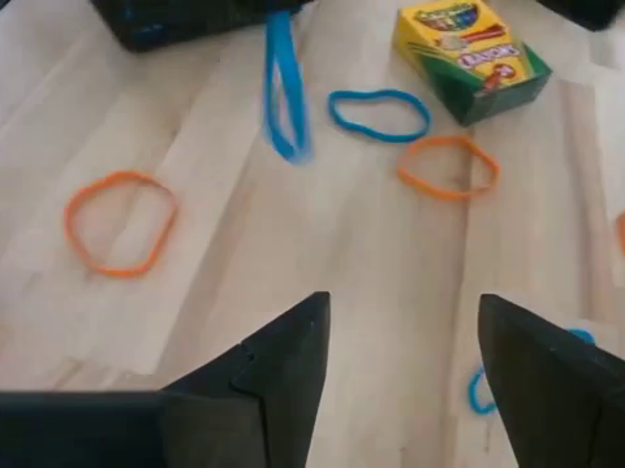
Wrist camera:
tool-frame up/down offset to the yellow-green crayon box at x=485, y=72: Up by 6 centimetres
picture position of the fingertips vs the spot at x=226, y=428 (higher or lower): Higher
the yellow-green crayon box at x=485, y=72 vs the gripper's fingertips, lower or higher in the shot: Higher
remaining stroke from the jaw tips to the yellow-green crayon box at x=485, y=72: 21 centimetres
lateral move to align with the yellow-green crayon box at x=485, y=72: Right by 6 centimetres
